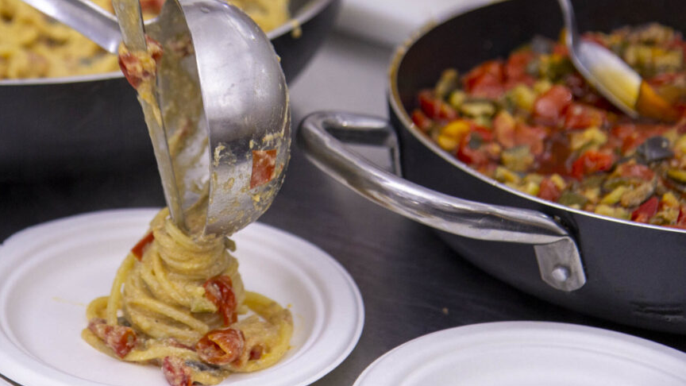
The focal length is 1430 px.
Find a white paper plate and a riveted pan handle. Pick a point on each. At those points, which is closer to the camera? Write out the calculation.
White paper plate: at (83, 268), depth: about 65.0 cm
Riveted pan handle: at (434, 203), depth: about 57.7 cm
Depths: 57.7 < 65.0
Answer: riveted pan handle
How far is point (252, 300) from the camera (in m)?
0.622
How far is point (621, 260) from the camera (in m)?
0.577
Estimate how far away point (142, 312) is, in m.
0.609
